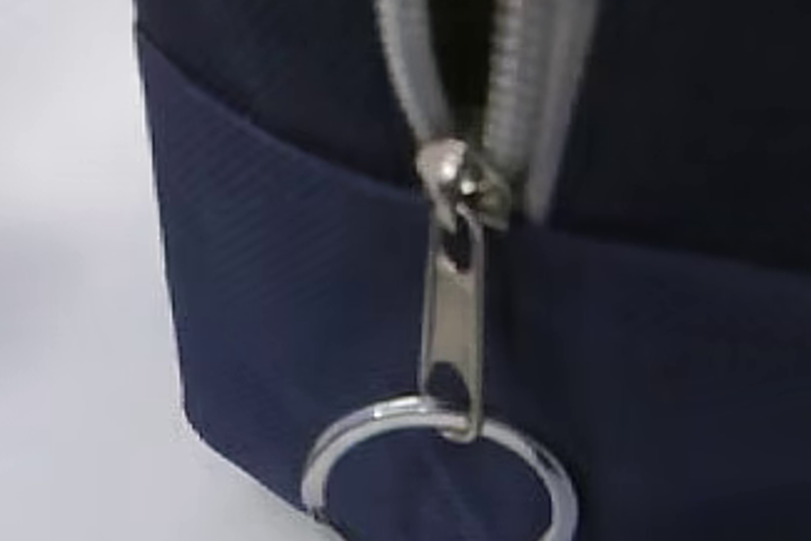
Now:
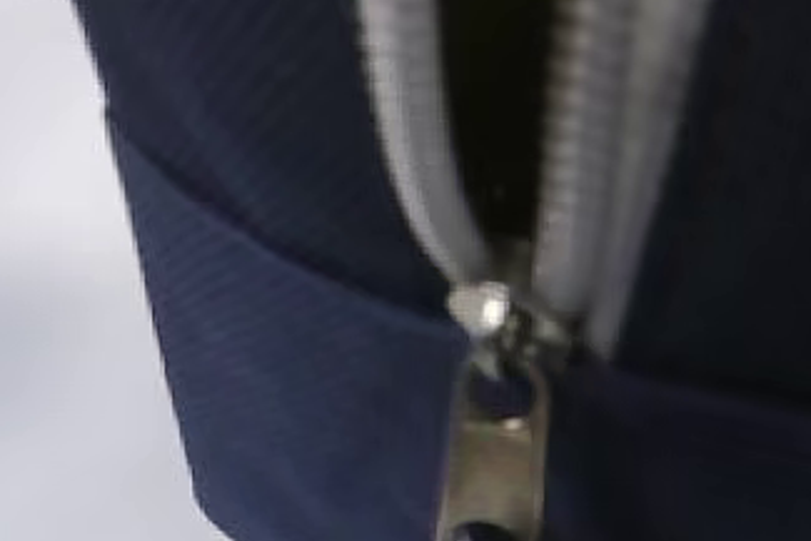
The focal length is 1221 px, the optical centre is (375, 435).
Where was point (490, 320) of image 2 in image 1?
[449, 171]
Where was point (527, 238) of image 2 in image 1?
[481, 104]
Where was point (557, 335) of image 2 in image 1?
[502, 193]
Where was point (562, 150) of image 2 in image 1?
[509, 23]
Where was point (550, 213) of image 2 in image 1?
[498, 78]
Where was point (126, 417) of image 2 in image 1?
[106, 363]
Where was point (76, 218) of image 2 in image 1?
[58, 187]
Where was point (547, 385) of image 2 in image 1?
[495, 240]
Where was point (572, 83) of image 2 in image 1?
out of view
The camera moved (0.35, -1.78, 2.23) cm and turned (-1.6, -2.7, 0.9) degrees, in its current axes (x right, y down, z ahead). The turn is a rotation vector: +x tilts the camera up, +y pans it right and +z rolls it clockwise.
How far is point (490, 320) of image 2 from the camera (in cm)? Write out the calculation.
Match in image 1: (449, 171)
Lens distortion: small
With the camera's turn undone = (449, 171) rotated by (1.6, 2.7, -0.9) degrees = (503, 132)
Parallax in y = 132 - 320 = -188 px
Pixels from centre = 132 - 435 = -303 px
Depth = (focal length × move down - pixels from centre × move ahead) / parallax = (1221 × (-1.78) - (-303) × 2.23) / (-188) = (-2173.38 - (-675.69)) / (-188) = -1497.69 / (-188) = 8.0 cm
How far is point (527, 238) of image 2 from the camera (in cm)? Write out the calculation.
Match in image 1: (481, 104)
Lens distortion: small
With the camera's turn undone = (481, 104) rotated by (1.6, 2.7, -0.9) degrees = (535, 63)
Parallax in y = 63 - 238 = -175 px
Pixels from centre = 63 - 435 = -372 px
Depth = (focal length × move down - pixels from centre × move ahead) / parallax = (1221 × (-1.78) - (-372) × 2.23) / (-175) = (-2173.38 - (-829.56)) / (-175) = -1343.82 / (-175) = 7.7 cm
